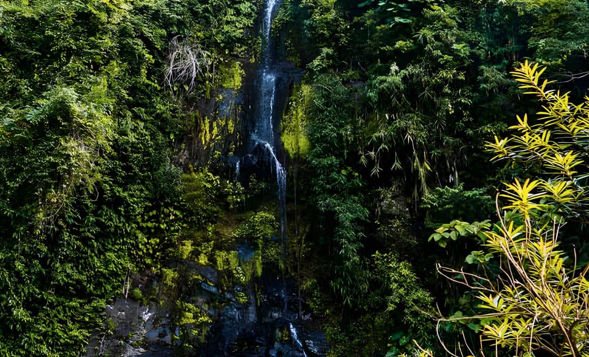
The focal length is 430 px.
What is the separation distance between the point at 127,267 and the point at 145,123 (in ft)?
8.07

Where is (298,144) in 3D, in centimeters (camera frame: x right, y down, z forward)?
(5, -63, 803)

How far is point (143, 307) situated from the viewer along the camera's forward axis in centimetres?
645

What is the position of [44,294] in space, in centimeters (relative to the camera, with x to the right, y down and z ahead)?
(-329, 152, 543)

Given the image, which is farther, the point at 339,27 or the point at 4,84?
the point at 339,27

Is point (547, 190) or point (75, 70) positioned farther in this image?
point (75, 70)

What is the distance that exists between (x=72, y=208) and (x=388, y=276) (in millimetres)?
4775

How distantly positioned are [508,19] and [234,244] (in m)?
6.02

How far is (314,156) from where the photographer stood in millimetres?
7484

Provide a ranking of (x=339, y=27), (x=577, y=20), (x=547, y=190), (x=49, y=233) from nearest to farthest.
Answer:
(x=547, y=190) < (x=49, y=233) < (x=577, y=20) < (x=339, y=27)

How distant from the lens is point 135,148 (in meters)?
7.02

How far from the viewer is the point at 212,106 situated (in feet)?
27.5

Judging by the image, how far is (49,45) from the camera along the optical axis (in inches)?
243

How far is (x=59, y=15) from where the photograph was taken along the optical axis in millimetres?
6253

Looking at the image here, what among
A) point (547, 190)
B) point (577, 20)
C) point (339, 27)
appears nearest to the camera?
point (547, 190)

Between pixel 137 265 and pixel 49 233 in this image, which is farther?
pixel 137 265

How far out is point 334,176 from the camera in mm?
7176

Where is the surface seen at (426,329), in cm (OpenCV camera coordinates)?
(186, 215, 614)

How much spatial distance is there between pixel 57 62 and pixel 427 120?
5825mm

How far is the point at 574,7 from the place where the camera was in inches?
268

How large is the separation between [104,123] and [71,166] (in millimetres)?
761

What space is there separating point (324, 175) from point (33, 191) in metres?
4.30

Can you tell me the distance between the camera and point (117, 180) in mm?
6672
